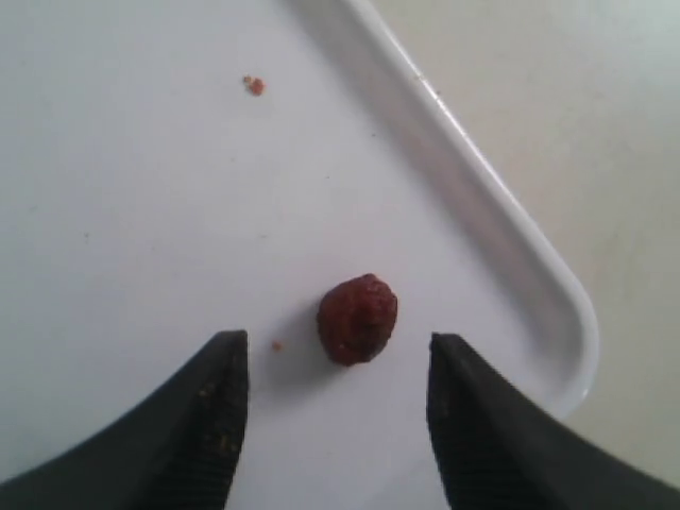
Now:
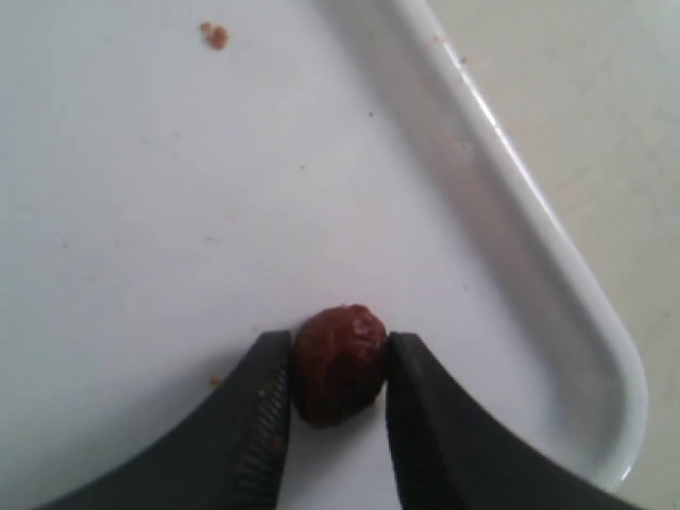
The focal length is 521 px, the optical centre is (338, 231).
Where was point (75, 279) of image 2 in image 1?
[162, 279]
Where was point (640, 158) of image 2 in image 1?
[570, 153]
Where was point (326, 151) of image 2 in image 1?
[343, 165]
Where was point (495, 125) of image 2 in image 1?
[465, 137]
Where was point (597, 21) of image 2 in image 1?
[528, 56]
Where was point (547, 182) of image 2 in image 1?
[506, 175]
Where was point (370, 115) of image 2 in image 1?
[372, 135]
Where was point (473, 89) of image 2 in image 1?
[447, 112]
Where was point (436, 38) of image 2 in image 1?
[416, 78]
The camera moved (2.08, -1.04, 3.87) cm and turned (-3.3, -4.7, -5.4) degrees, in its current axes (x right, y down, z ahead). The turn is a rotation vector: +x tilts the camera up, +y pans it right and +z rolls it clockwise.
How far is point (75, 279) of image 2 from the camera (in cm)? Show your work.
Same point in image 1: (162, 279)
Lens distortion: small
Corrected for the turn = (162, 279) rotated by (3.3, 4.7, 5.4) degrees = (207, 234)
Disparity in x = 207 − 75 = 132 px
Pixels from centre = 207 − 338 = -131 px
Depth = (focal length × move right − pixels from centre × move ahead) ÷ disparity = (521 × 2.08 − (-131) × 3.87) ÷ 132 = (1083.68 − (-506.97)) ÷ 132 = 1590.65 ÷ 132 = 12.1 cm
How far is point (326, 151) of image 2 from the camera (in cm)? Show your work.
Same point in image 1: (343, 165)
Lens distortion: small
Corrected for the turn = (343, 165) rotated by (3.3, 4.7, 5.4) degrees = (394, 137)
Disparity in x = 394 − 326 = 68 px
Pixels from centre = 394 − 338 = 56 px
Depth = (focal length × move right − pixels from centre × move ahead) ÷ disparity = (521 × 2.08 − 56 × 3.87) ÷ 68 = (1083.68 − 216.72) ÷ 68 = 866.96 ÷ 68 = 12.7 cm
